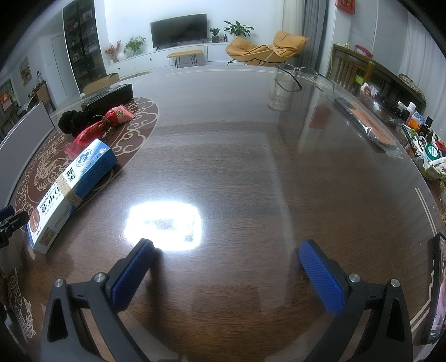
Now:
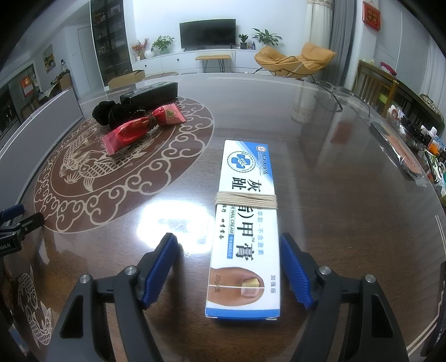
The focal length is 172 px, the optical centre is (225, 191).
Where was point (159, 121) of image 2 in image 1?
[112, 122]
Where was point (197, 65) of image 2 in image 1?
[170, 62]
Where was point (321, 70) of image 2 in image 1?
[295, 57]
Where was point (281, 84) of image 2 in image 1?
[237, 71]
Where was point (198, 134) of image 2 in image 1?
[142, 130]
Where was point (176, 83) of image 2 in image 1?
[130, 85]
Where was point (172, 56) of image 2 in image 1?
[144, 56]
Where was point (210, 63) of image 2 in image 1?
[182, 59]
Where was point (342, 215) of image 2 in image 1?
[281, 192]
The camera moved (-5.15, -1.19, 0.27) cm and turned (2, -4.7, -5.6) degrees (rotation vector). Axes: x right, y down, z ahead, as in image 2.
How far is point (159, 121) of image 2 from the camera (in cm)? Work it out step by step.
Match in image 1: (112, 122)
Lens distortion: too large to triangulate
Depth by eye ≈ 21.4 cm
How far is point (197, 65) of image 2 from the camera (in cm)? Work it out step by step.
Match in image 1: (170, 62)
Lens distortion: too large to triangulate
Depth by eye ≈ 213.6 cm
